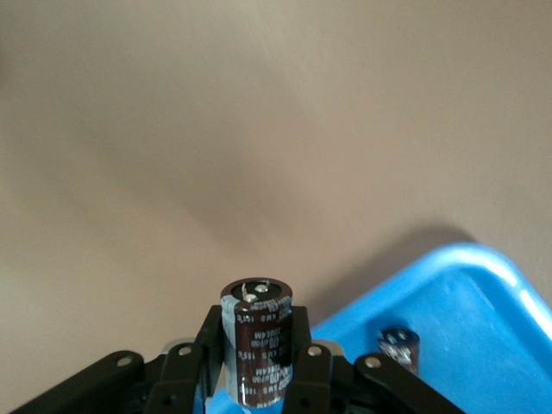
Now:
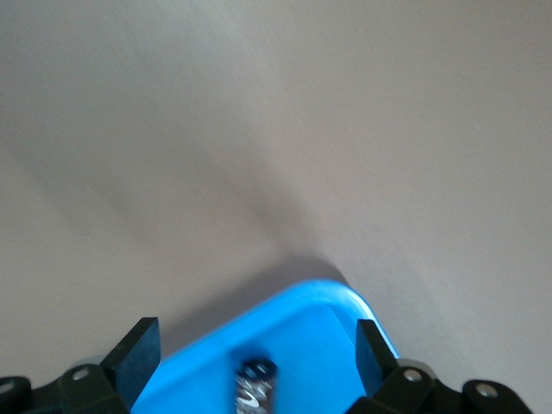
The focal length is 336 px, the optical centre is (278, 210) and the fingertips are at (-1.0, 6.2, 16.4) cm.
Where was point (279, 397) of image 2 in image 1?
[421, 362]
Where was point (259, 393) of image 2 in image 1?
[403, 358]
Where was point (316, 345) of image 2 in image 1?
[453, 311]
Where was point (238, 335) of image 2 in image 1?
[375, 305]
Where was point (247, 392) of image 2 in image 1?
[393, 357]
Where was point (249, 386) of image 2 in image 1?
[393, 351]
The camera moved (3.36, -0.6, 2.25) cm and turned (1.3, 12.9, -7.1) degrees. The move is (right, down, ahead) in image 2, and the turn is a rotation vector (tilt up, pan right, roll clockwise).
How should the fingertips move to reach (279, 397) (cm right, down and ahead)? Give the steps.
In image 1: (421, 362)
Lens distortion: small
Without the rotation = (421, 362) rotated by (-1.3, -12.9, 7.1) degrees = (321, 373)
Shift in x = 321 − 279 = 42 px
Pixels from centre = 321 − 278 = 43 px
Depth = (focal length × move right − pixels from centre × move ahead) ÷ shift = (336 × 3.36 − 43 × 2.25) ÷ 42 = (1128.96 − 96.75) ÷ 42 = 1032.21 ÷ 42 = 24.6 cm
Right of the camera ≈ 0.1 cm
Down from the camera ≈ 13.9 cm
From the fingertips = (right, down, depth) − fingertips = (0.1, 13.9, 24.6) − (-1.0, 6.2, 16.4) = (1.1, 7.7, 8.2) cm
Between the fingers? no
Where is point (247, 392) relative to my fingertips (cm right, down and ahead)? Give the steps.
In image 1: (393, 357)
Lens distortion: small
Without the rotation = (393, 357) rotated by (-1.3, -12.9, 7.1) degrees = (296, 368)
Shift in x = 296 − 247 = 49 px
Pixels from centre = 296 − 278 = 18 px
Depth = (focal length × move right − pixels from centre × move ahead) ÷ shift = (336 × 3.36 − 18 × 2.25) ÷ 49 = (1128.96 − 40.5) ÷ 49 = 1088.46 ÷ 49 = 22.2 cm
Right of the camera ≈ -2.1 cm
Down from the camera ≈ 12.2 cm
From the fingertips = (right, down, depth) − fingertips = (-2.1, 12.2, 22.2) − (-1.0, 6.2, 16.4) = (-1.1, 6.0, 5.8) cm
Between the fingers? no
